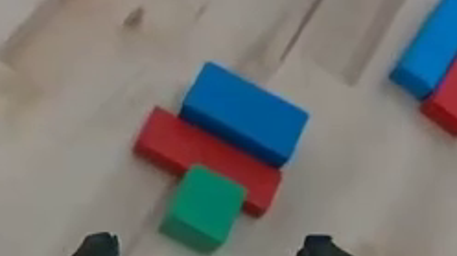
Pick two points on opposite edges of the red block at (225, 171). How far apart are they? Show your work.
Real span ≈ 7.5 cm
Edges: (142, 128), (274, 197)
Span in the image = √((274 − 142)² + (197 − 128)²) = 149 px
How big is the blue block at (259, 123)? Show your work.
Real span ≈ 5.9 cm
Edges: (192, 87), (296, 143)
Span in the image = √((296 − 192)² + (143 − 87)²) = 118 px
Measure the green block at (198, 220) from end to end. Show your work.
Real span ≈ 3.8 cm
Edges: (186, 245), (221, 176)
Span in the image = √((221 − 186)² + (245 − 176)²) = 77 px
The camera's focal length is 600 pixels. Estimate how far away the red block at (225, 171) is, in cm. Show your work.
Depth = focal length × real span / span in the image = 600 × 7.5 / 149 = 30.2 cm
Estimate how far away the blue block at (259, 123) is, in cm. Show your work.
Depth = focal length × real span / span in the image = 600 × 5.9 / 118 = 30.0 cm
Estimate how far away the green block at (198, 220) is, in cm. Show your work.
Depth = focal length × real span / span in the image = 600 × 3.8 / 77 = 29.6 cm
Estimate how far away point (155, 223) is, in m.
0.302
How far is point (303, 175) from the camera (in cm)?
32.4
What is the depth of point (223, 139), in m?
0.302
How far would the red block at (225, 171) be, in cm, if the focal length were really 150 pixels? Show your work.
Depth = focal length × real span / span in the image = 150 × 7.5 / 149 = 7.6 cm
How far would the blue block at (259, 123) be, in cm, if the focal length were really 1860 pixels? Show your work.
Depth = focal length × real span / span in the image = 1860 × 5.9 / 118 = 93.0 cm
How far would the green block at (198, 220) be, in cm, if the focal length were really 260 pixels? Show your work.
Depth = focal length × real span / span in the image = 260 × 3.8 / 77 = 12.8 cm
